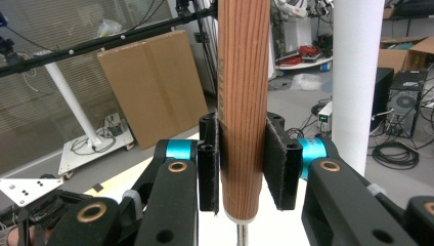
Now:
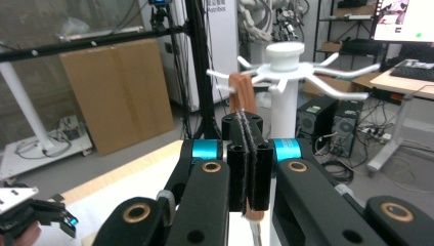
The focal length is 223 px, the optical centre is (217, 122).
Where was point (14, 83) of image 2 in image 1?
[64, 87]
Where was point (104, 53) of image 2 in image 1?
[137, 49]
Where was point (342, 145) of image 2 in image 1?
[401, 123]
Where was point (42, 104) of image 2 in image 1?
[88, 104]
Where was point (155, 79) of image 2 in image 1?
[187, 70]
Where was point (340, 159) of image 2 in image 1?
[399, 140]
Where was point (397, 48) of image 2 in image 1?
out of view
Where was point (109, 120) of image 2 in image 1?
[146, 114]
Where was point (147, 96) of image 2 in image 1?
[181, 88]
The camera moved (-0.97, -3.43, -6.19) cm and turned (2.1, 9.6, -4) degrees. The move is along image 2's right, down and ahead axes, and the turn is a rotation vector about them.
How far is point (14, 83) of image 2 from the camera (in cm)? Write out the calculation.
Match in image 1: (64, 87)
Lens distortion: small
Corrected for the turn = (64, 87) rotated by (-2.1, -9.6, 4) degrees = (6, 77)
Parallax in x = 6 - 14 = -8 px, too small to triangulate
Depth: about 174.1 cm
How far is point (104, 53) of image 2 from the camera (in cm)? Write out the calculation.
Match in image 1: (137, 49)
Lens distortion: small
Corrected for the turn = (137, 49) rotated by (-2.1, -9.6, 4) degrees = (99, 46)
Parallax in y = 46 - 53 = -7 px, too small to triangulate
Depth: about 169.9 cm
